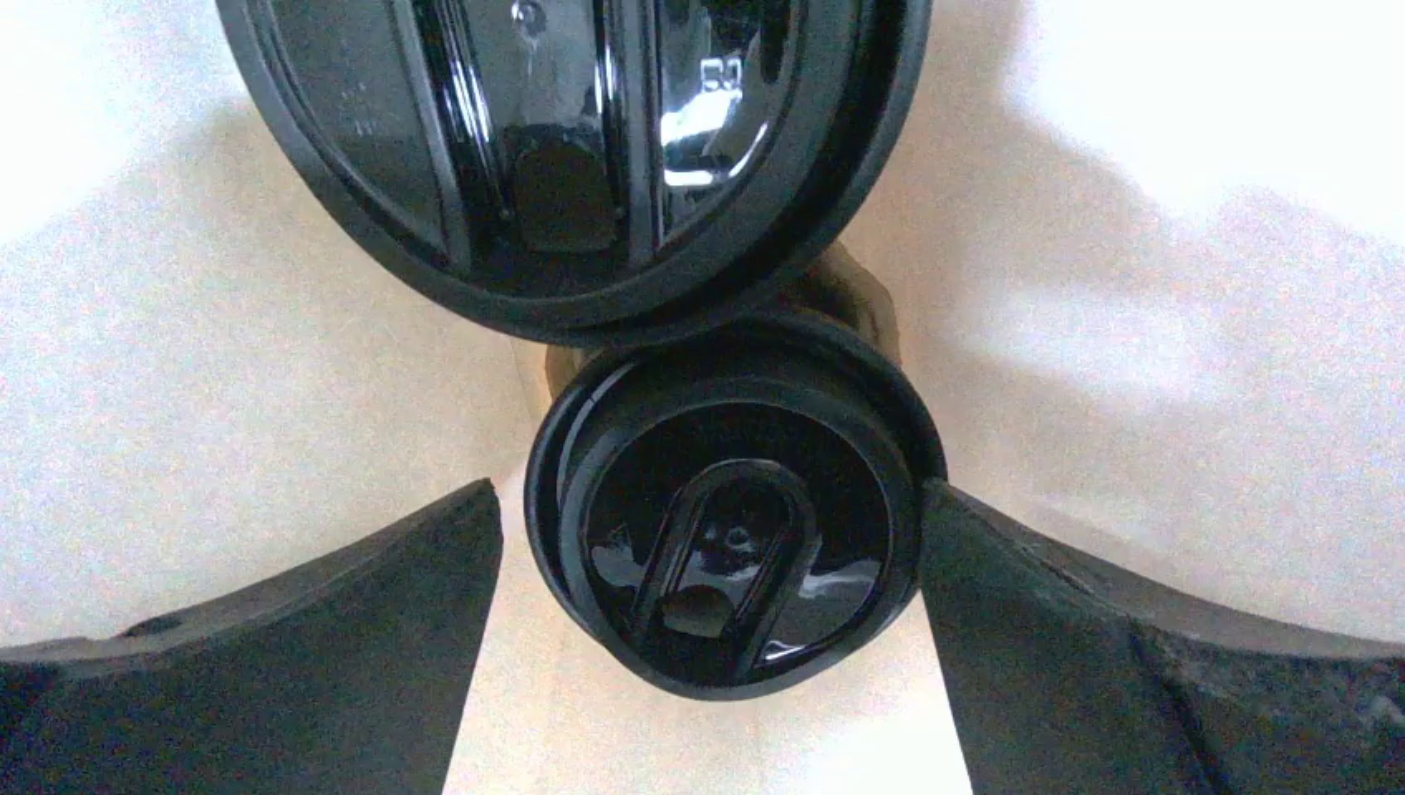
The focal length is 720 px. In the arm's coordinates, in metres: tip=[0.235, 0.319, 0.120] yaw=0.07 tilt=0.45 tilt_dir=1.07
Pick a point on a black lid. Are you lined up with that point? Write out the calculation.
Black lid: at (739, 448)
Spot straight below the gripper: (705, 493)
Gap right in the picture ≈ 0.004 m
Gap up in the picture ≈ 0.017 m
Picture right, in the arm's axes = (cos(yaw), sin(yaw)) = (cos(0.07), sin(0.07)) = (0.998, 0.070)
Picture up, in the arm's axes = (-sin(yaw), cos(yaw)) = (-0.070, 0.998)
Move = gap right × picture right + gap up × picture up = 0.004 × (0.998, 0.070) + 0.017 × (-0.070, 0.998) = (0.003, 0.017) m
Target = tip + move = (0.235, 0.319) + (0.003, 0.017) = (0.238, 0.336) m
Distance to move = √(0.003² + 0.017²) = 0.017 m
Lined up (within 0.02 m)? 0.017 < 0.02, so yes
